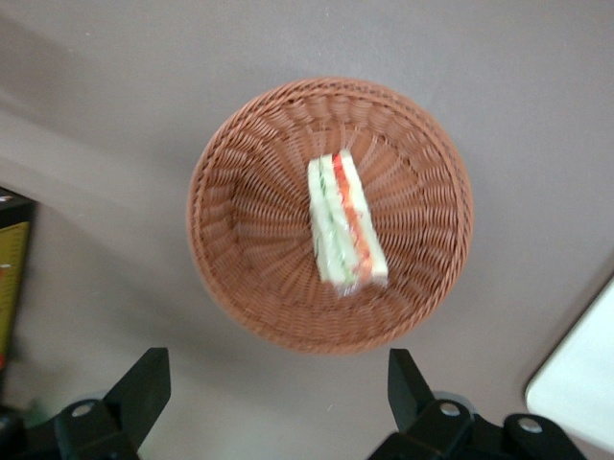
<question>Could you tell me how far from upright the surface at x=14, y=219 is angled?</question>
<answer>4 degrees</answer>
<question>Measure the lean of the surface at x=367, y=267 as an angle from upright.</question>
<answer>48 degrees</answer>
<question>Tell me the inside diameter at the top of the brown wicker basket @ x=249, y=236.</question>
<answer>11 in</answer>
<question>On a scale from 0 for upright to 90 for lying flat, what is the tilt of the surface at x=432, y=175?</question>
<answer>30 degrees</answer>
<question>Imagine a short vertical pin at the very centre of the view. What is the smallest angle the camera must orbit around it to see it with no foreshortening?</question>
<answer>74 degrees</answer>
